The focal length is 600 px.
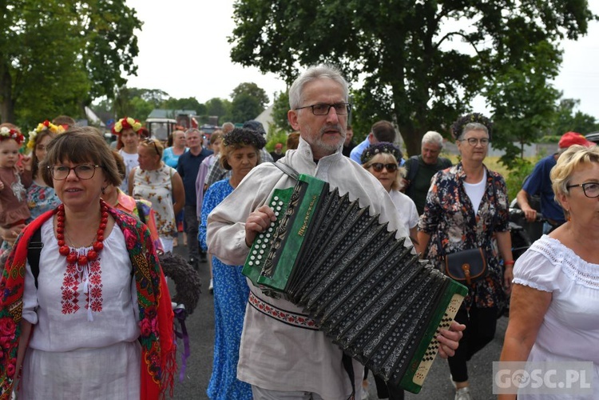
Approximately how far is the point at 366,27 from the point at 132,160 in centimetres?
1627

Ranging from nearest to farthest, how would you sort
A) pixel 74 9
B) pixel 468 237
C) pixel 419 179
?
pixel 468 237 → pixel 419 179 → pixel 74 9

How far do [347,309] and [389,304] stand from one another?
0.18m

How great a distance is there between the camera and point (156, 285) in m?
2.98

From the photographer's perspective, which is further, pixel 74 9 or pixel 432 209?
pixel 74 9

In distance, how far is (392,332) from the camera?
251 cm

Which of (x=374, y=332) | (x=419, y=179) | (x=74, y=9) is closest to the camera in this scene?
(x=374, y=332)

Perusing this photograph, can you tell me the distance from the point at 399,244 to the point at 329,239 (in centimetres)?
31

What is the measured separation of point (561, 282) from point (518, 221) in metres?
5.09

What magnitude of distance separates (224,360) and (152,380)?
1648 millimetres

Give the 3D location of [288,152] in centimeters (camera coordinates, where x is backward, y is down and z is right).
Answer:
(-314, -25, -6)

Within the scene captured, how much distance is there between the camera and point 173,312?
338 cm

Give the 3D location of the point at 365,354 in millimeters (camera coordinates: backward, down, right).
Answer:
(-2486, 638, 272)

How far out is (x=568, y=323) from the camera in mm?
2805

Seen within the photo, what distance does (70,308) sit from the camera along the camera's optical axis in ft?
9.02

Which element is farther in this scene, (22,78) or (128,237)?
(22,78)

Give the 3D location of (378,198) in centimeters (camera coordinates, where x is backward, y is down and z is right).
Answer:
(-303, -1, 40)

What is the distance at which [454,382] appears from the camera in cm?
509

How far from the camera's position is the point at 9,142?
18.0ft

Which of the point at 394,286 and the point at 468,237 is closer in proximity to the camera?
the point at 394,286

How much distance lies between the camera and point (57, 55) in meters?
23.3

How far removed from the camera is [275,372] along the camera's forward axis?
111 inches

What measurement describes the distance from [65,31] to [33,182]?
64.3 ft
